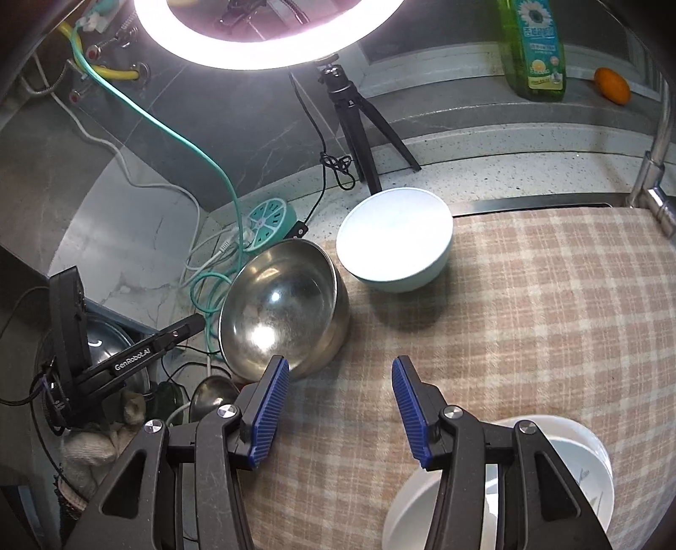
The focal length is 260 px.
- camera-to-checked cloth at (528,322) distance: 18.7 centimetres
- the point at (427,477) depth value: 15.5 centimetres
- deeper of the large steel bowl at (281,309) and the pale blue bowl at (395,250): the large steel bowl
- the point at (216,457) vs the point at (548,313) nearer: the point at (216,457)
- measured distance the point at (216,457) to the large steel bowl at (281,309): 22.2 centimetres
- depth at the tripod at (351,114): 24.5 centimetres
